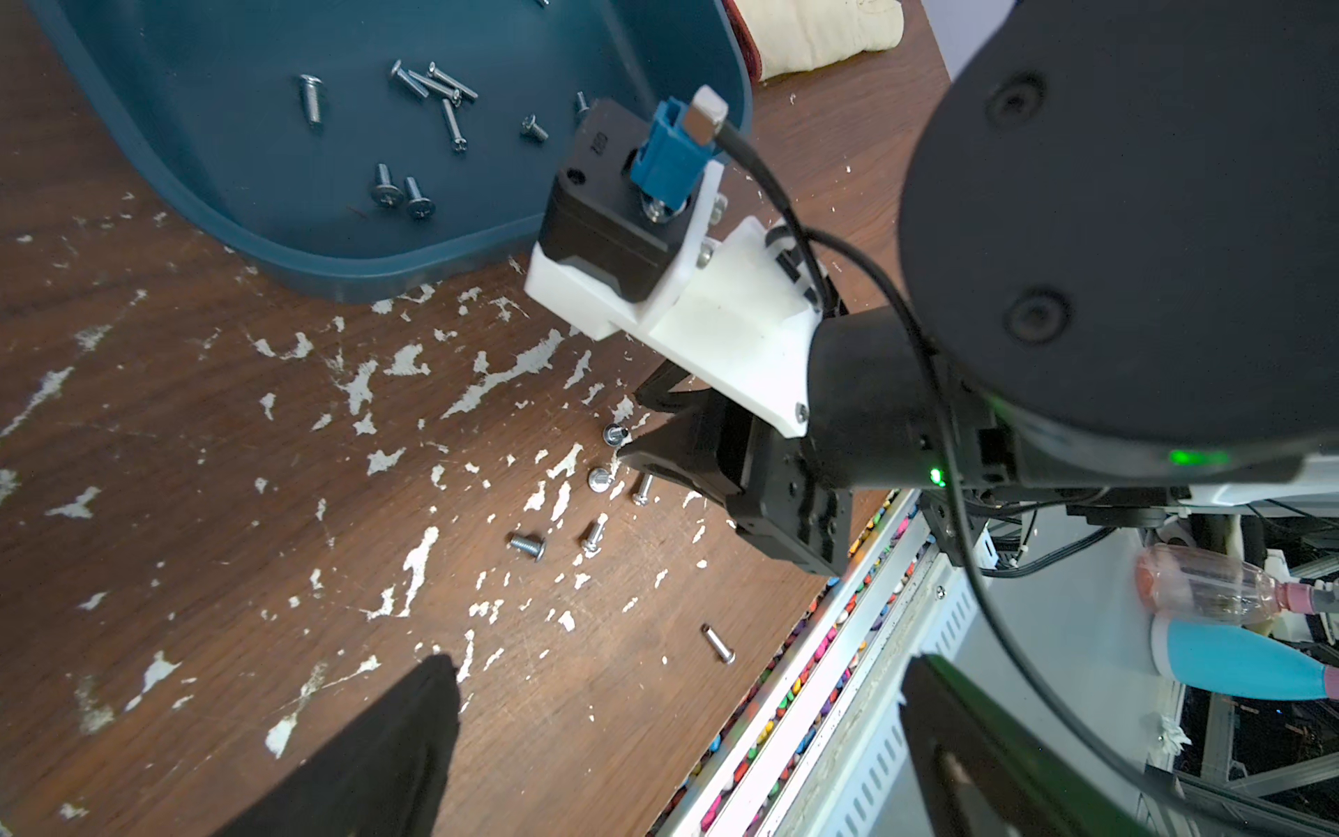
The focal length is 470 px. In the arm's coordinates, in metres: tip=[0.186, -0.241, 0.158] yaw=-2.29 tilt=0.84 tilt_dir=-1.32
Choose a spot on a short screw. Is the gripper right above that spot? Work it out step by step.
Short screw: pixel (388, 196)
Going straight down, the gripper lands at: (506, 585)
Offset right in the picture ≈ -0.062 m
Offset up in the picture ≈ 0.157 m
Picture right, in the arm's axes = (cos(yaw), sin(yaw)) = (cos(-2.29), sin(-2.29)) = (-0.659, -0.752)
Picture up, in the arm's axes = (-sin(yaw), cos(yaw)) = (0.752, -0.659)
Move = offset right × picture right + offset up × picture up = -0.062 × (-0.659, -0.752) + 0.157 × (0.752, -0.659) = (0.159, -0.057) m
Target = tip + move = (0.186, -0.241) + (0.159, -0.057) = (0.345, -0.298) m
Distance to move = √(0.159² + (-0.057)²) = 0.169 m
Lined up (within 0.02 m)? 0.169 ≥ 0.02, so no
